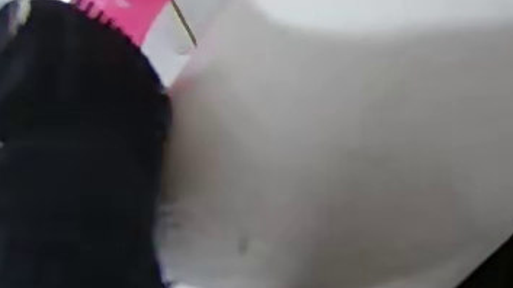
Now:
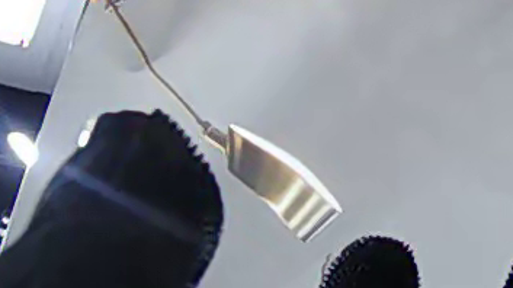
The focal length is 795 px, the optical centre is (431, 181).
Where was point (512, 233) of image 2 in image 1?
out of view
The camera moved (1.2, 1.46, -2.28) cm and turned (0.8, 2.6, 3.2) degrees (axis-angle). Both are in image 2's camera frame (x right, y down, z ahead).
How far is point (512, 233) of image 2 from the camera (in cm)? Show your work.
Same point in image 1: out of view, so can't triangulate
Depth by eye ≈ 63.2 cm
